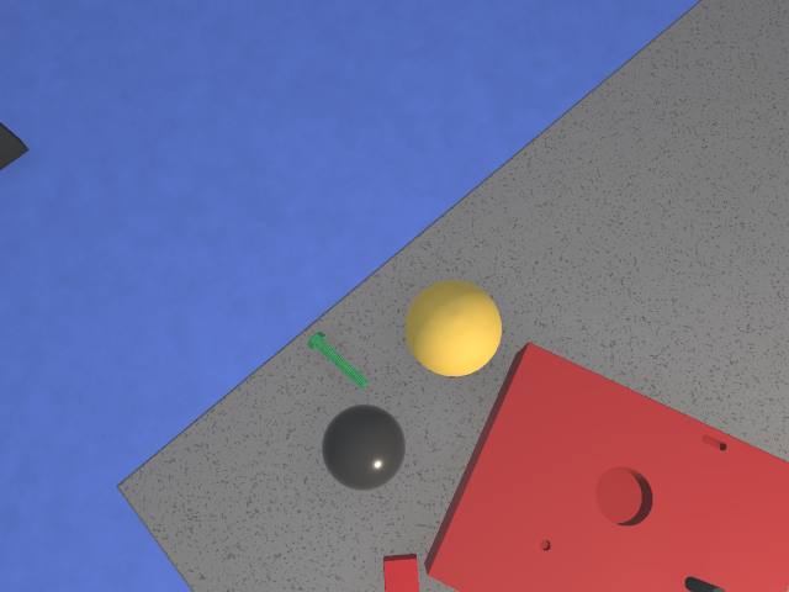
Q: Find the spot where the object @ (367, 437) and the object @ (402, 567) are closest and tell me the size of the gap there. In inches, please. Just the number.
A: 1.8
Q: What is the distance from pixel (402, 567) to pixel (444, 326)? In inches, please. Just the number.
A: 6.3
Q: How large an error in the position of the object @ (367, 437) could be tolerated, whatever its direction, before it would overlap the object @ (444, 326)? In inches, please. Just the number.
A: 1.6
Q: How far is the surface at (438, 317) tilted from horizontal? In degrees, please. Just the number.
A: 22
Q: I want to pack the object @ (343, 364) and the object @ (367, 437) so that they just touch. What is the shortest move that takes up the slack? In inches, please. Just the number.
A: 0.7
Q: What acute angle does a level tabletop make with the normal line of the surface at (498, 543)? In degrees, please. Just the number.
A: 90
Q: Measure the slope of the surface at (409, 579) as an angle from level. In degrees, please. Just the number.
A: 0
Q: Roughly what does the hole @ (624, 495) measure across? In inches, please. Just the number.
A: 1.4
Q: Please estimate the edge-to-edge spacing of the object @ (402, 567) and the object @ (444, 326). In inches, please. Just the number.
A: 4.7
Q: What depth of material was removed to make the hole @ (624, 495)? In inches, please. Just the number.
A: 0.7
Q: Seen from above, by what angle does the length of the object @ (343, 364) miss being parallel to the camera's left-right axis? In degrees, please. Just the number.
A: 42
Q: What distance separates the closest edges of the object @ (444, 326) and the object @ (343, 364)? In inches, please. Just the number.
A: 1.6
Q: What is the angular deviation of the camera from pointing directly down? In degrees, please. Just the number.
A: 15
